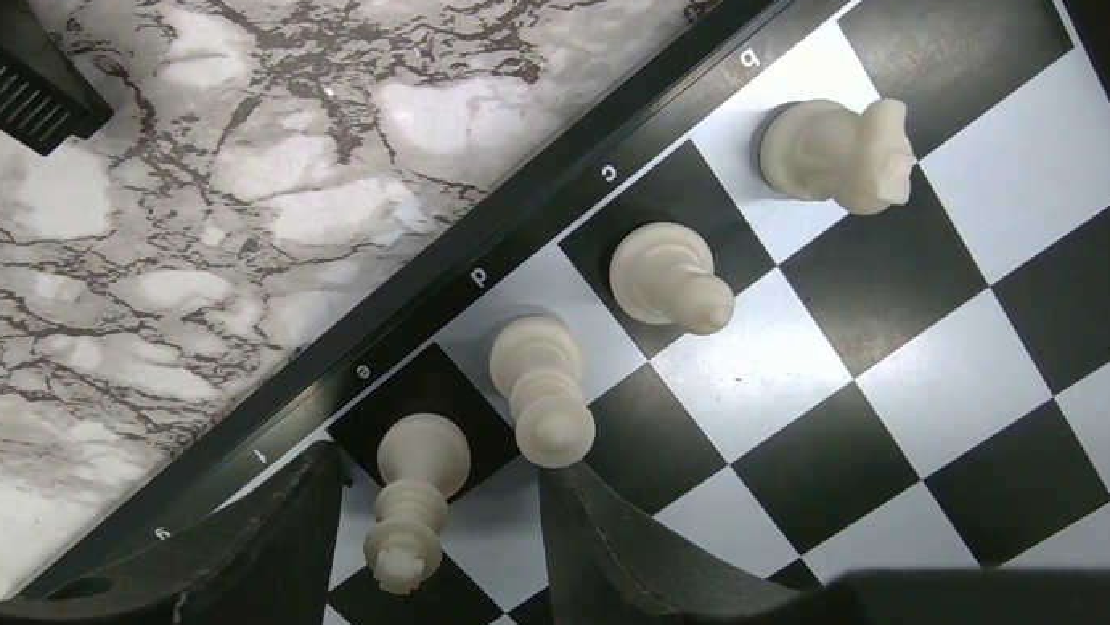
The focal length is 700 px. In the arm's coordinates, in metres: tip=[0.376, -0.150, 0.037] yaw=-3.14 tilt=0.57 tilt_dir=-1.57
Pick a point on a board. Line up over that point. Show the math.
Board: pixel (898, 424)
Going straight down, the gripper lands at: (438, 456)
Offset right in the image ≈ 0.100 m
Offset up in the image ≈ 0.007 m
Image right, in the arm's axes = (cos(yaw), sin(yaw)) = (cos(-3.14), sin(-3.14)) = (-1.000, -0.002)
Image up, in the arm's axes = (-sin(yaw), cos(yaw)) = (0.002, -1.000)
Move = offset right × image right + offset up × image up = 0.100 × (-1.000, -0.002) + 0.007 × (0.002, -1.000) = (-0.100, -0.007) m
Target = tip + move = (0.376, -0.150) + (-0.100, -0.007) = (0.276, -0.157) m
Distance to move = √((-0.100)² + (-0.007)²) = 0.100 m
Lined up already (within 0.02 m)? 0.100 ≥ 0.02, so no
